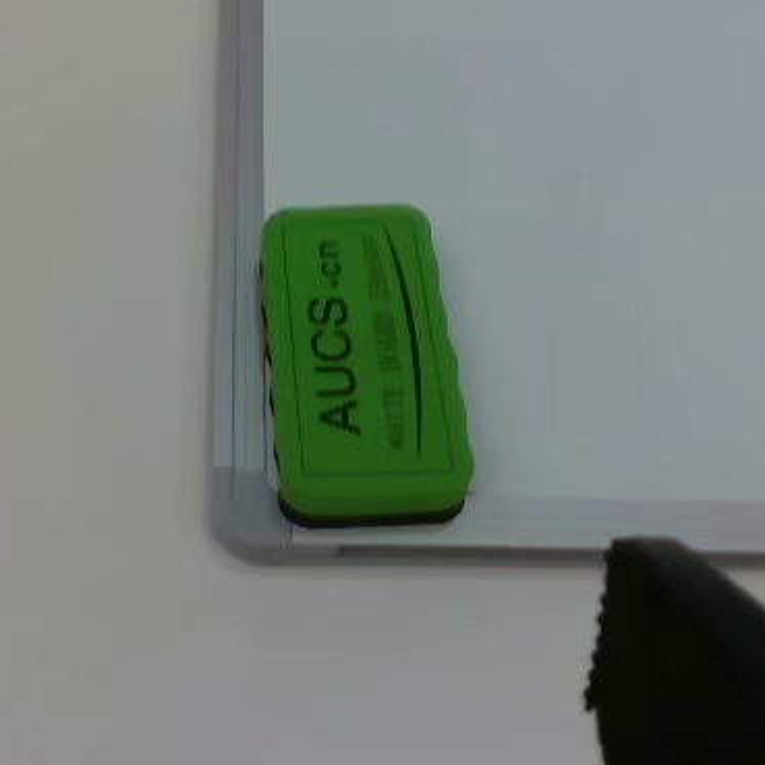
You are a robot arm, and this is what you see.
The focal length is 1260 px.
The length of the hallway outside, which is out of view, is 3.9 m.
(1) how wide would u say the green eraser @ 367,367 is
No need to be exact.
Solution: 2 in
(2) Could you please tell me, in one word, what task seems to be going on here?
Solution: Erasing
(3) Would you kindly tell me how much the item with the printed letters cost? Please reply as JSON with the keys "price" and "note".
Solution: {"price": null, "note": "The price can't be told from the photo."}
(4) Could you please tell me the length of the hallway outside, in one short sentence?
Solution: The hallway outside is 3.9 m long.
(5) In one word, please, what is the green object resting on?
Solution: Whiteboard
